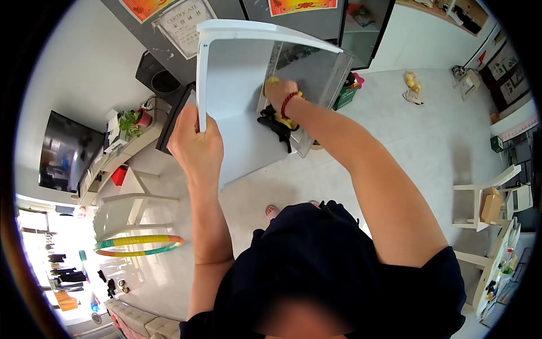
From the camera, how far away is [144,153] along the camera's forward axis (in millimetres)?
1511

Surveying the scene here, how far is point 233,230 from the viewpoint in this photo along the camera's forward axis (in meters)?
1.465

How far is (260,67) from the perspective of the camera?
1.374ft

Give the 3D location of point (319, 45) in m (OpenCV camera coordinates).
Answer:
(0.066, -0.202, 0.224)

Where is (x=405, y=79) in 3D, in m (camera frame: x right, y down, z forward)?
(1.417, -1.014, 1.361)

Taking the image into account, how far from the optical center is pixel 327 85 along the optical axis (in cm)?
34.4

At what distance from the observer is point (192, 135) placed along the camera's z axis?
0.642 ft

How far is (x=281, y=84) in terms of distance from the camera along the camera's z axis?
398mm

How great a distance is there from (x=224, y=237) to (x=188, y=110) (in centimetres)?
23.5

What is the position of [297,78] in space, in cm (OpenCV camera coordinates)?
(8.8, -43.5, 74.1)

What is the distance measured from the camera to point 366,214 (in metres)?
0.204

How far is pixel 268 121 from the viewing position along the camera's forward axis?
19.44 inches

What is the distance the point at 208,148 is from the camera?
0.700 feet
